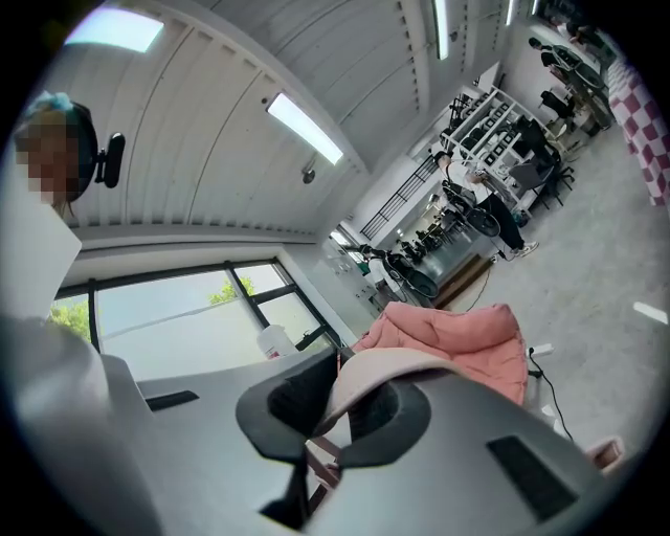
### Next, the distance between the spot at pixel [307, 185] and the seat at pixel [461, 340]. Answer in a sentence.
The spot at pixel [307, 185] and the seat at pixel [461, 340] sit about 9.2 feet from each other.

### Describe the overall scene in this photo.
A fisheye view shows a bright indoor workspace with a grey floor, a pale ribbed ceiling, long lights and a large window. Black gripper jaws are in the foreground near pink material, and a person in a white top and dark trousers stands further back near shelves and office chairs. Another person with a blurred face is at the left edge.

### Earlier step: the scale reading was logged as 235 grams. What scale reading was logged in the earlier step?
The logged scale reading was 235 grams.

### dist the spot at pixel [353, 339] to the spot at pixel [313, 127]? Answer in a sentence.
distance from the spot at pixel [353, 339] to the spot at pixel [313, 127] is roughly 9.4 feet

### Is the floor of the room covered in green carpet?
No, the floor is a smooth grey surface.

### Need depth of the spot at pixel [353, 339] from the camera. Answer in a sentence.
Relative to the camera, the spot at pixel [353, 339] sits at a depth of 8.0 feet.

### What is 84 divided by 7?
84 divided by 7 is 12.

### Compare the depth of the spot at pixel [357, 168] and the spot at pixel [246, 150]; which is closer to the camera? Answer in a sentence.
Comparing the spot at pixel [357, 168] and the spot at pixel [246, 150], the smaller distance from the camera belongs to the spot at pixel [246, 150].

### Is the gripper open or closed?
The gripper's black jaws look partly open, with pale pink material around them.

